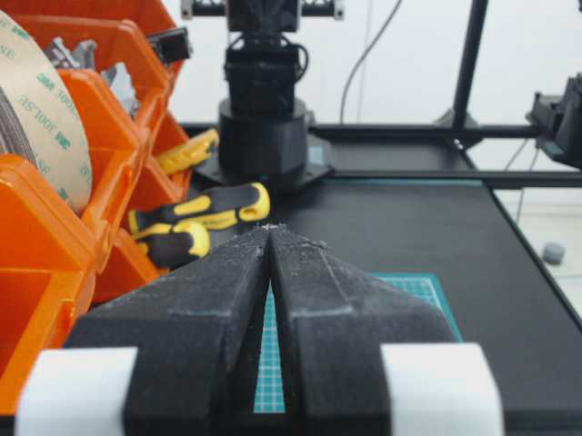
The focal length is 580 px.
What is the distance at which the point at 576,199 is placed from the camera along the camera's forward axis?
2255 millimetres

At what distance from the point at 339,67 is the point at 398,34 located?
0.228 m

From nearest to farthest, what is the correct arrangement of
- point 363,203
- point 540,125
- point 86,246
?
point 86,246, point 363,203, point 540,125

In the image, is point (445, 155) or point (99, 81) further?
point (445, 155)

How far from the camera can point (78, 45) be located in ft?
1.161

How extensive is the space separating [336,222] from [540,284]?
0.789ft

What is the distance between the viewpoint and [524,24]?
1906 millimetres

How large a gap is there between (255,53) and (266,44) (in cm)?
1.8

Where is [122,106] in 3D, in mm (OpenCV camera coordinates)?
(-84, -58, 309)

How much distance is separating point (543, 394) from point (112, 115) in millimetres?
416

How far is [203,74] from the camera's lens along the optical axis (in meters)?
1.938

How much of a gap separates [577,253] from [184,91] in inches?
57.18

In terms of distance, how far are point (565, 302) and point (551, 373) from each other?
0.117 metres

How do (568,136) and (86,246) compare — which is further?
(568,136)

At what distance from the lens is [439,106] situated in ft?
6.873

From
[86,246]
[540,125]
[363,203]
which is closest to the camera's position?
[86,246]

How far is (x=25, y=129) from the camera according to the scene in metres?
0.211

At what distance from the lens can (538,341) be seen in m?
0.544

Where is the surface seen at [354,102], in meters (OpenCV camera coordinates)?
(0.264, -0.402, 2.065)

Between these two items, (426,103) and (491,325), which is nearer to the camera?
(491,325)

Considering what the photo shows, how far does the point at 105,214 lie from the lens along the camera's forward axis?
10.08 inches

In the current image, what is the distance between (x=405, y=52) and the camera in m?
1.981

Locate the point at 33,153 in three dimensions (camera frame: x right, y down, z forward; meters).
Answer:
(-0.091, -0.023, 0.213)
